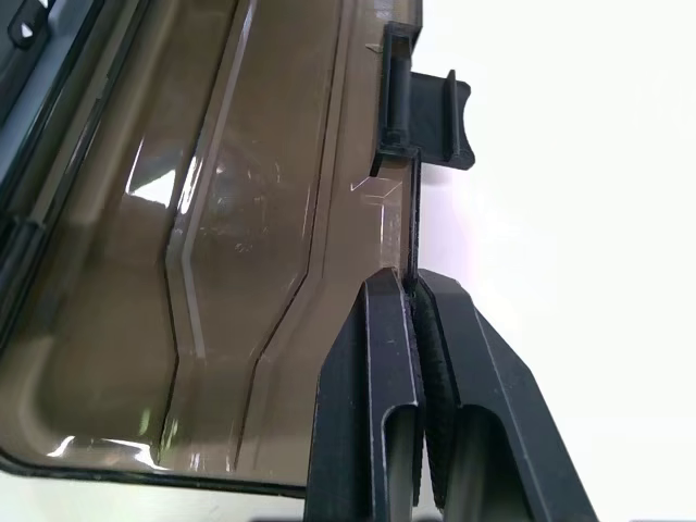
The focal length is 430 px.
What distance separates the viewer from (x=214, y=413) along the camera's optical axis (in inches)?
4.19

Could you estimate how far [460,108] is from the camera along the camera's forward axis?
0.418 ft

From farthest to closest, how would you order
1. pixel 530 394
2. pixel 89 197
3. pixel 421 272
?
1. pixel 89 197
2. pixel 421 272
3. pixel 530 394

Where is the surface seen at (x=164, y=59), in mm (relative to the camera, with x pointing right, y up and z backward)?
(-59, 66, -141)

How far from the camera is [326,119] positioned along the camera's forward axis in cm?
14.0

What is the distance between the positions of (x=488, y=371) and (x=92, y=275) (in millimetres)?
100

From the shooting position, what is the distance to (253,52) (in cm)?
14.6

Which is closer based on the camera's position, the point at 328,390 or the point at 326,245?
the point at 328,390

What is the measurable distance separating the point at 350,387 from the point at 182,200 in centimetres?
8.7

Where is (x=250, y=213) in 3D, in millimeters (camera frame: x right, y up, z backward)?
(-27, 13, -126)

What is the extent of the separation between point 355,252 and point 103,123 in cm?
8.4

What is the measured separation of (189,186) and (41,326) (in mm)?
53

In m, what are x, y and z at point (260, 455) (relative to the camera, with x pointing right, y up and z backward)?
(-0.020, -0.047, -0.104)

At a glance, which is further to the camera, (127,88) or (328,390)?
(127,88)

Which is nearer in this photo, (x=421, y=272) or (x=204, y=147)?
(x=421, y=272)

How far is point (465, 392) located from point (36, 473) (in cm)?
9.4

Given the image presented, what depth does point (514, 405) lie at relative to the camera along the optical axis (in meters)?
0.060

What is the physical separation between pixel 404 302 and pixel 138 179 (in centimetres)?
9.0

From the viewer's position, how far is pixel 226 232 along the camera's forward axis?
0.404 ft

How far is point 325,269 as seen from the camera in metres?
0.123

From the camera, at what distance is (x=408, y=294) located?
0.086 metres

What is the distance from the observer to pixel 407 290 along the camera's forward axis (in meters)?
0.087

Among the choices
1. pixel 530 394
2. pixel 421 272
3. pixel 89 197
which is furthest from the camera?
pixel 89 197
